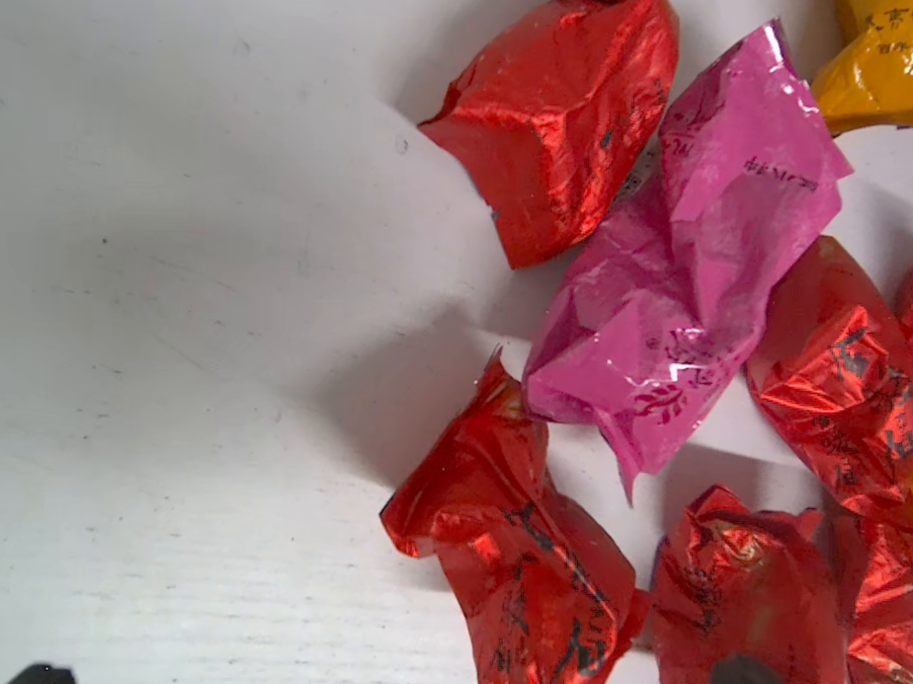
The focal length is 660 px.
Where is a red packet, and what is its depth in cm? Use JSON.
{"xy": [542, 580], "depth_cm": 16.0}
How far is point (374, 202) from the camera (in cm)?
18.1
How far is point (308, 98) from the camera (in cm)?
17.4
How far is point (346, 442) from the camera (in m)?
0.180
